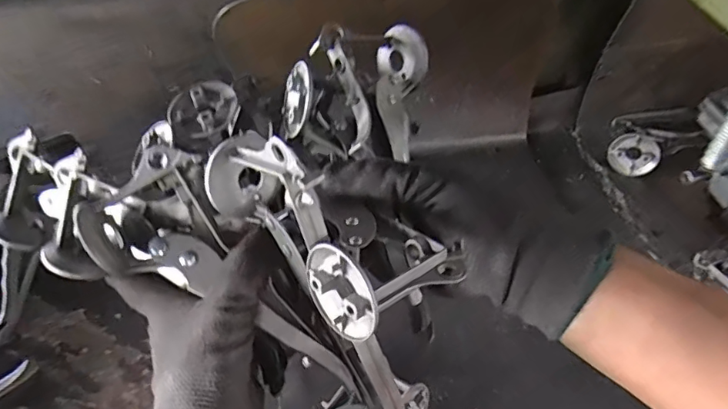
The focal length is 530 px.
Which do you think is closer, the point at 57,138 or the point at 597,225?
the point at 597,225

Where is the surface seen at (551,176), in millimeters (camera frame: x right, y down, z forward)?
(190, -28, 534)

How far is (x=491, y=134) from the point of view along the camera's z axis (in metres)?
0.57

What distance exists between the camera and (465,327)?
427 mm

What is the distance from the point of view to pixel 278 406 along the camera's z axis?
406 millimetres

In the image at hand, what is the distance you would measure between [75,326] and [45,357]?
1.30 inches

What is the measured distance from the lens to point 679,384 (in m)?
0.25

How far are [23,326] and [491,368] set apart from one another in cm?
40.6

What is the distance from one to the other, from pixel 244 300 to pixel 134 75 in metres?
0.52

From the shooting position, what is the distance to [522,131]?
55.9 cm

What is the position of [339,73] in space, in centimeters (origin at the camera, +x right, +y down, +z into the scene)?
(-1.5, -7.9, 31.8)

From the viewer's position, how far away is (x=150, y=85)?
2.166 ft

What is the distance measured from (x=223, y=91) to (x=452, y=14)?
19.0 centimetres

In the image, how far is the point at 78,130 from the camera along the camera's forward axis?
2.043ft

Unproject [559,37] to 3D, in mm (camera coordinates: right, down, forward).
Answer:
(167, -143, 450)

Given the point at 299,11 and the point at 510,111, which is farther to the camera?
the point at 510,111

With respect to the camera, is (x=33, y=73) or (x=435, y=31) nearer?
(x=435, y=31)

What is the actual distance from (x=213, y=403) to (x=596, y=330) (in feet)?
0.63

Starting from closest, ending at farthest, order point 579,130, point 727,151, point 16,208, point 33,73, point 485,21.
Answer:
point 727,151, point 16,208, point 485,21, point 579,130, point 33,73

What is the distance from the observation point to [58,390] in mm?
431

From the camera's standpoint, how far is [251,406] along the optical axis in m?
0.27

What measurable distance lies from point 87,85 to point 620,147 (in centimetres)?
63.2

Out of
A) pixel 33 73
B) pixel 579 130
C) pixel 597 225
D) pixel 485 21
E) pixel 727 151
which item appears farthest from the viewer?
pixel 33 73
